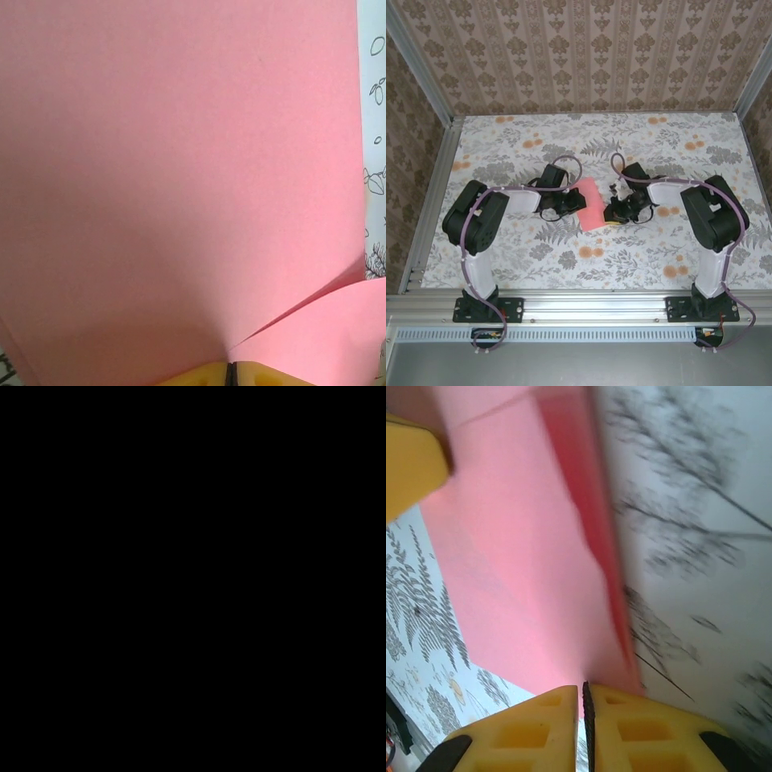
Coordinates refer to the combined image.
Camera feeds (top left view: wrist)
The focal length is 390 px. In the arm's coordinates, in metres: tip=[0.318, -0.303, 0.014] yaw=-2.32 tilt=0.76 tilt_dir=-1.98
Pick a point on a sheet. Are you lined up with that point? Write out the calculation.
Sheet: pixel (139, 167)
Spot straight below the gripper: (225, 376)
Gap right in the image: about -0.022 m
Gap up in the image: about 0.051 m
Image right, in the arm's axes = (cos(yaw), sin(yaw)) = (cos(-2.32), sin(-2.32)) = (-0.681, -0.732)
Image up, in the arm's axes = (-sin(yaw), cos(yaw)) = (0.732, -0.681)
Move = gap right * image right + gap up * image up = -0.022 * (-0.681, -0.732) + 0.051 * (0.732, -0.681) = (0.052, -0.019) m
New position = tip + move = (0.318, -0.303) + (0.052, -0.019) = (0.370, -0.322) m
Distance to move = sqrt(0.052^2 + (-0.019)^2) = 0.055 m
Lined up (within 0.02 m)? 0.055 >= 0.02, so no
